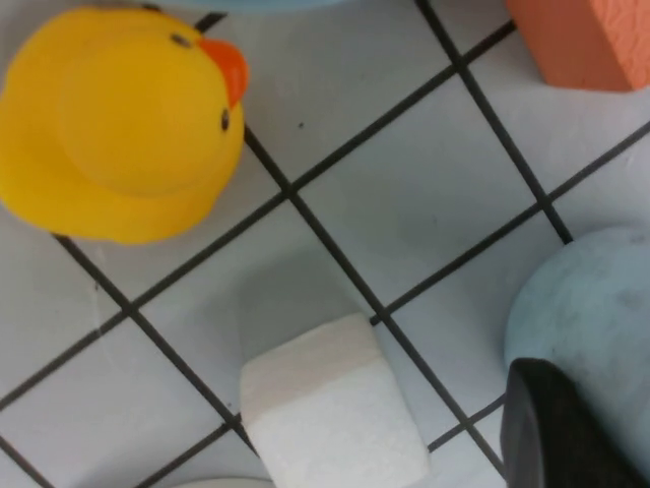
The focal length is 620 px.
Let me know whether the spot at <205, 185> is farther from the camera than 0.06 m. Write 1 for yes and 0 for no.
1

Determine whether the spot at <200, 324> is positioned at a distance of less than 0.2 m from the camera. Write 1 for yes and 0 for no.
1

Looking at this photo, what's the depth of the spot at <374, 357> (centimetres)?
13.5 cm

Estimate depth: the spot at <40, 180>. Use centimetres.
12.2 cm

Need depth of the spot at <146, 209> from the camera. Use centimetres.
12.9 cm

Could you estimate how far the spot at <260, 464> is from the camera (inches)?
6.6 in

